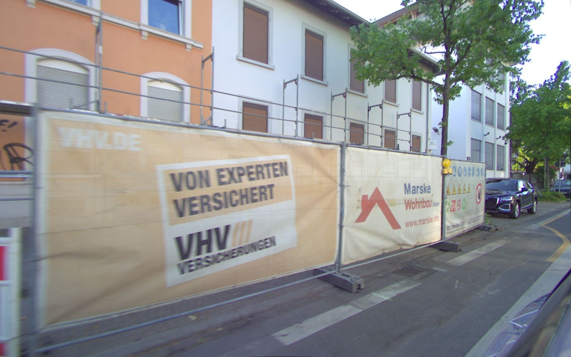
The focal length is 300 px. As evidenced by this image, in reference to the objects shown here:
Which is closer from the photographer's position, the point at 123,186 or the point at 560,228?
the point at 123,186

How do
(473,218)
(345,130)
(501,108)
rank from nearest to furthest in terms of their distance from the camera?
(473,218) < (345,130) < (501,108)

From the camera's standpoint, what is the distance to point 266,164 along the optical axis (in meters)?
3.41

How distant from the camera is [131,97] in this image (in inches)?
304

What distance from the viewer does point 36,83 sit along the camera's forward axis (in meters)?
6.59

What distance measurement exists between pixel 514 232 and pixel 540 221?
3295mm

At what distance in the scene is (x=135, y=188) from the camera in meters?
2.56

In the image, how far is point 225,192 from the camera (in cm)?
306

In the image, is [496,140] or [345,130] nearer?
[345,130]

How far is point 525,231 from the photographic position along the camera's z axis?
26.8ft

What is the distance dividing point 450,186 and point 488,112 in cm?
2355

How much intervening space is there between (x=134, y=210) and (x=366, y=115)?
13.0 meters

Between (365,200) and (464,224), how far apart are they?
14.1 ft

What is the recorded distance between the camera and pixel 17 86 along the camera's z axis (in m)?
6.35

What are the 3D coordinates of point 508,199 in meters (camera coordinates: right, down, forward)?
(8.55, 0.88, 11.14)

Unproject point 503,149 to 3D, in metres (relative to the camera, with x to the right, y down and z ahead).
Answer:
(20.87, -2.28, 27.73)

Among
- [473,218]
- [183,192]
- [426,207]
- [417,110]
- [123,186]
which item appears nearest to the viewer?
[123,186]

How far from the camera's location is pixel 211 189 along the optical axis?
2.95 meters

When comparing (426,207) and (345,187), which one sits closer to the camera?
(345,187)

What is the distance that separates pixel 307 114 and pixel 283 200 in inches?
337

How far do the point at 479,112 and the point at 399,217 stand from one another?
932 inches

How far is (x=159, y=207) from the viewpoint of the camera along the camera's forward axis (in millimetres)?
2659

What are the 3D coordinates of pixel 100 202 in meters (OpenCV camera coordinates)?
(-1.48, 0.22, 2.42)
